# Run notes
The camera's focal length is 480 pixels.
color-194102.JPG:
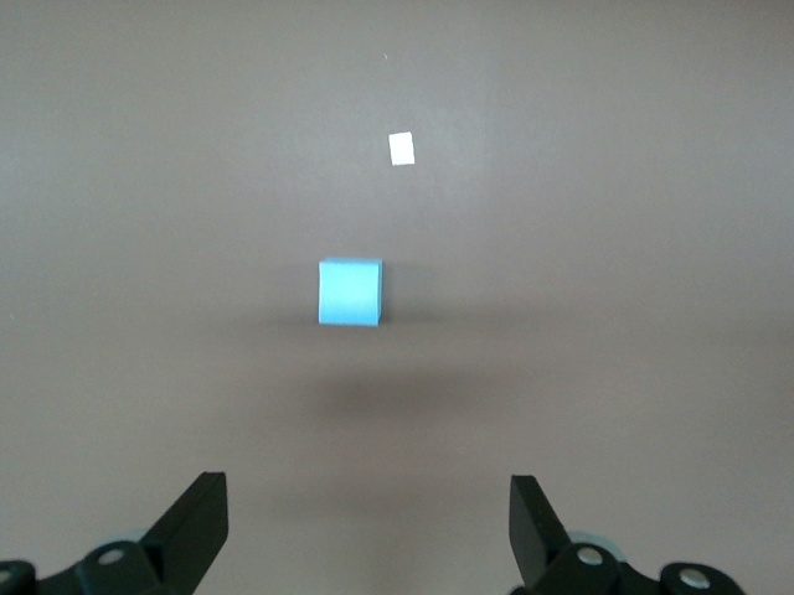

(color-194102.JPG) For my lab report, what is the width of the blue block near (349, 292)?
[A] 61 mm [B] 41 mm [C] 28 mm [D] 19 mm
A

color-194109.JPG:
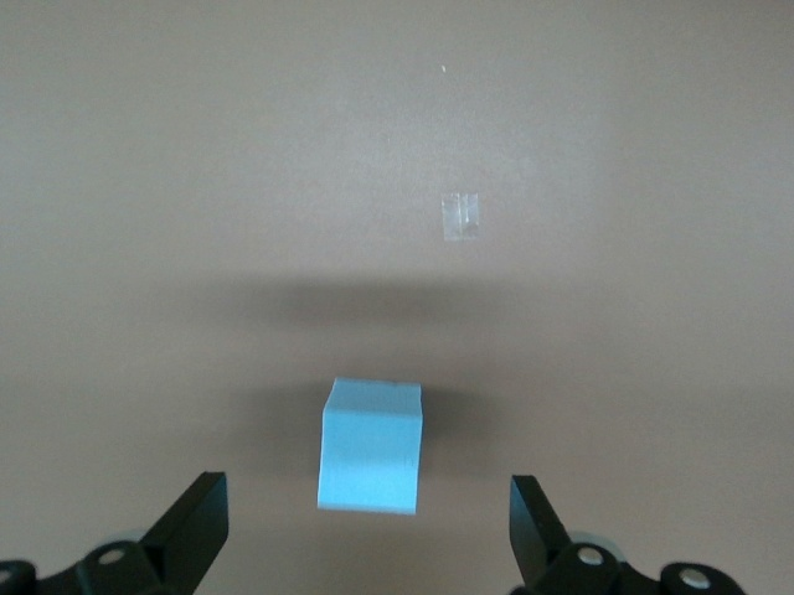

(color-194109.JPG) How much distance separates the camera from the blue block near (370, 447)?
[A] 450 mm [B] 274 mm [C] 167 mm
B

